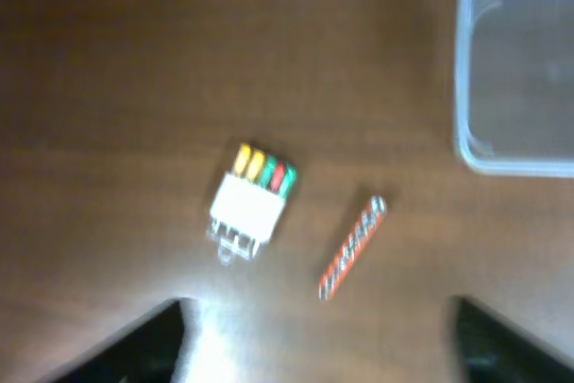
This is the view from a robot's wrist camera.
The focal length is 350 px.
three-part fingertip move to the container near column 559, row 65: right: 0.221 m, up: 0.038 m, forward: 0.269 m
